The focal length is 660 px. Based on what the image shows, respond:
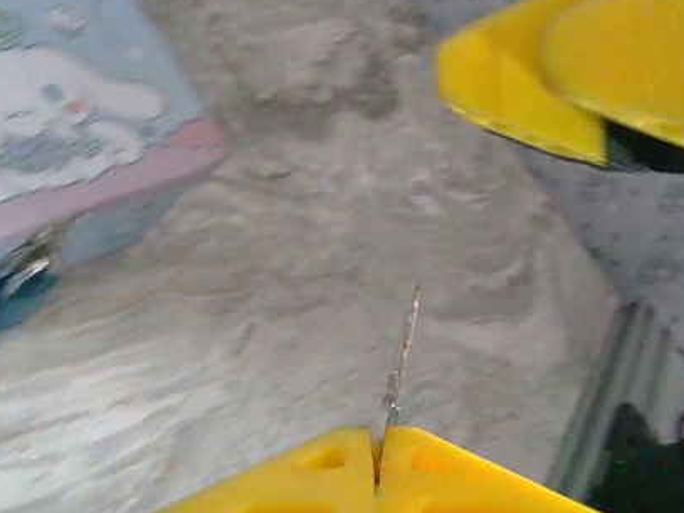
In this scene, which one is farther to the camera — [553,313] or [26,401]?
[553,313]

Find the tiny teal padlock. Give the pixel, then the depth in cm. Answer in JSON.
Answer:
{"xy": [19, 290], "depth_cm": 24.2}

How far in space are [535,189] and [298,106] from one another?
32.7 centimetres

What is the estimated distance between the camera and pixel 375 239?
45.8 cm

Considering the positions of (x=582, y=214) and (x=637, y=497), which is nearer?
(x=637, y=497)

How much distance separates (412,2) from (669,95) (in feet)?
2.34

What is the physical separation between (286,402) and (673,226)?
1.812 ft

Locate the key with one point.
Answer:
(400,354)

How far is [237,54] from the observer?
0.46m

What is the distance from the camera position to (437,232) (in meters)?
0.52

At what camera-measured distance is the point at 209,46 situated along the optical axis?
1.451ft

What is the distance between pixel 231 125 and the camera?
0.42 m

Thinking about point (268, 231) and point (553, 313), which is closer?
point (268, 231)

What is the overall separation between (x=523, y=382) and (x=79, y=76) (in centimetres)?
37.5

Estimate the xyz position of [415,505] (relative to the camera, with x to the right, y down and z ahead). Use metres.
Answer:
(0.008, 0.026, 0.071)

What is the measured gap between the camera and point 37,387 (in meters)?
0.26

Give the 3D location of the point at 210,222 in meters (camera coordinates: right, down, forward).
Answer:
(-0.072, -0.019, 0.365)

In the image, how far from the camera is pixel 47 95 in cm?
23.7

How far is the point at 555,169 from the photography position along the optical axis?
0.76m
